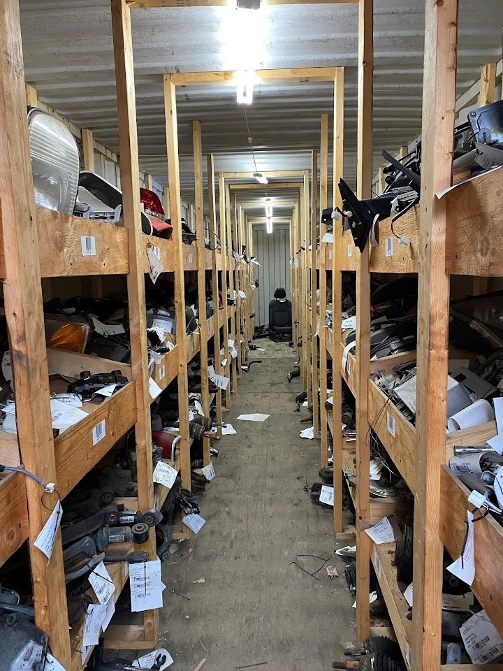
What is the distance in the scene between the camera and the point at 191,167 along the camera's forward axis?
204 inches

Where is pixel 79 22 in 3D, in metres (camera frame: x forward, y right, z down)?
(1.99, -0.76, -1.40)

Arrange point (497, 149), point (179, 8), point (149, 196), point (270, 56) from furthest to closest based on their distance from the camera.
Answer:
point (149, 196) → point (270, 56) → point (179, 8) → point (497, 149)

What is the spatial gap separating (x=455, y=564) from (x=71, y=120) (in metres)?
3.46

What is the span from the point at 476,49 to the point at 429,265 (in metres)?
1.97

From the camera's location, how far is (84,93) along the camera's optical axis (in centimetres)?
271

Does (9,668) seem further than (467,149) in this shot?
No

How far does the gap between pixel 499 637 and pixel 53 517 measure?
132 centimetres

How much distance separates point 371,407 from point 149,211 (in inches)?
82.7

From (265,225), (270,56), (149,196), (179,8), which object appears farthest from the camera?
(265,225)

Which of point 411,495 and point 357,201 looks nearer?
point 357,201

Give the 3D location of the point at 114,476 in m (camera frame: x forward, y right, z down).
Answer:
(2.19, -0.67, 0.69)

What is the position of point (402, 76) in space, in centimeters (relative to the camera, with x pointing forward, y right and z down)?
(261, 88, -151)

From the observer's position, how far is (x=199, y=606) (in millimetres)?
2350

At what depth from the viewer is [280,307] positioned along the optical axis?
11508 millimetres

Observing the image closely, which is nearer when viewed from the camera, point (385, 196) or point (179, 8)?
point (385, 196)

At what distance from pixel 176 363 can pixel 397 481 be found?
1.41 metres

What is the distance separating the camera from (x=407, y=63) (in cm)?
246

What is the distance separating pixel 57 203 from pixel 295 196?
272 inches

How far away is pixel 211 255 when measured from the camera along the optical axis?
4184 millimetres

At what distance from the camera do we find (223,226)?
500 cm

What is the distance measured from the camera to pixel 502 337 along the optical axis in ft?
5.31

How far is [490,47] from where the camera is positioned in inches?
89.2
